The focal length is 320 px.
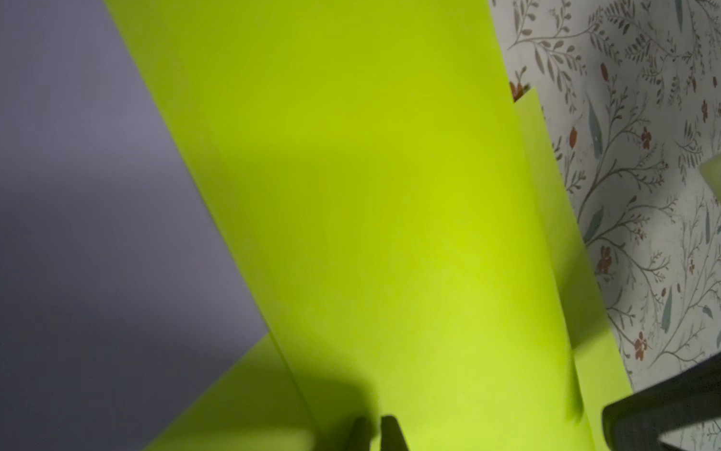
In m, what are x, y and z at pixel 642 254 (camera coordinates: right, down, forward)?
(0.184, 0.018, 0.203)

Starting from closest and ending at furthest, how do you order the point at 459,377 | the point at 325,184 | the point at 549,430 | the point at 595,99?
the point at 325,184
the point at 459,377
the point at 549,430
the point at 595,99

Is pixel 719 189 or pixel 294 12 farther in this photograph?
pixel 719 189

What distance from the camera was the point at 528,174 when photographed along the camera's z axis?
13.7cm

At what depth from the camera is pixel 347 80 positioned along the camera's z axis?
0.303 ft

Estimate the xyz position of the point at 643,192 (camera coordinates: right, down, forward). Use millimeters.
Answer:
(183, -19, 204)

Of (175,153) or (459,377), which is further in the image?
(459,377)

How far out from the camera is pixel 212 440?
0.075 metres

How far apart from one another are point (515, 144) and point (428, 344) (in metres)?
0.083

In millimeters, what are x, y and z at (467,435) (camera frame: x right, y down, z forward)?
(39, 72, 111)

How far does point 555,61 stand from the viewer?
15.4cm

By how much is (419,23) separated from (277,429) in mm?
120

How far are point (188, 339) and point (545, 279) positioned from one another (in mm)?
139

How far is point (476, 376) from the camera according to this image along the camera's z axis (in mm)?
113

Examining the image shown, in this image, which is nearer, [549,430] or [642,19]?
[549,430]

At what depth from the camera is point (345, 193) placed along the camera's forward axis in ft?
0.296

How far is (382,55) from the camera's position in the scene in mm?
99

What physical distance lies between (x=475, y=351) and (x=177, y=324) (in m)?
0.095

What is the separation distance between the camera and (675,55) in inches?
9.24

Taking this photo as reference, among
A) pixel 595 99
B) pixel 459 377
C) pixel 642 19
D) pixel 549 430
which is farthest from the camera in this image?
pixel 642 19

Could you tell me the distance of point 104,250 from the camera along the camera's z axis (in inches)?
2.61

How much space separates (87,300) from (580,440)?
0.203 metres

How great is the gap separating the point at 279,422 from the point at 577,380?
152 mm
